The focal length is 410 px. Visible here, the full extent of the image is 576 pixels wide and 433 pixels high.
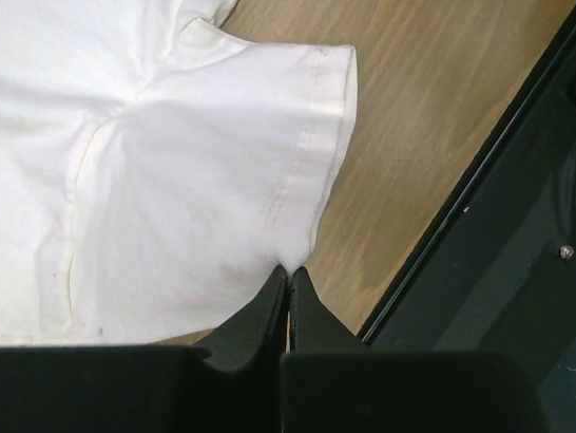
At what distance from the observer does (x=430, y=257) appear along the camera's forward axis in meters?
0.271

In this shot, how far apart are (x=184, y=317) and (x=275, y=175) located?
0.345 ft

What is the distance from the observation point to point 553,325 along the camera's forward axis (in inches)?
10.94

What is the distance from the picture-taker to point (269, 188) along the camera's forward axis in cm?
22.8

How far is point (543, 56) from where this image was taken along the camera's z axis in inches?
9.98

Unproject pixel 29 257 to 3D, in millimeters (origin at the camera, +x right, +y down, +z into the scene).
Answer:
(-163, 26, 265)

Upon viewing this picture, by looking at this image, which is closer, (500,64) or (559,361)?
(500,64)

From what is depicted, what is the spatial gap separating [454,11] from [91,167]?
24.1 centimetres

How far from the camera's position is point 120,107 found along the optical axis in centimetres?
25.2

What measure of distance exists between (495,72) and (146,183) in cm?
22.6

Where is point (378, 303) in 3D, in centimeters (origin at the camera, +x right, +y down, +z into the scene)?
(6.1, 5.9, 27.5)

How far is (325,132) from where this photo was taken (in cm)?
22.5

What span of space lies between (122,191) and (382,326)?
0.617ft

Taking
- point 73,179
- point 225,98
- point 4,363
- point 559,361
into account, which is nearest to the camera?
point 4,363

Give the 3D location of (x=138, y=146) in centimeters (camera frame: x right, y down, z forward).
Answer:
(-8.8, -4.1, 24.9)

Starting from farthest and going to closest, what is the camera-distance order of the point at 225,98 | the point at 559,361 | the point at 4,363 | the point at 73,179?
the point at 559,361
the point at 73,179
the point at 225,98
the point at 4,363

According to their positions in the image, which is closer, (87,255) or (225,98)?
(225,98)

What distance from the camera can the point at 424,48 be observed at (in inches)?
9.90

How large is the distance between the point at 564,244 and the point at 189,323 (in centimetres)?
25.3

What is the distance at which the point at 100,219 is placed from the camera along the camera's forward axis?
0.258 metres

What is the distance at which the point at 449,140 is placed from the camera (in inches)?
10.25

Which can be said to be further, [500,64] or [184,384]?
[500,64]

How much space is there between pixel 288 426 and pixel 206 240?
0.698 ft
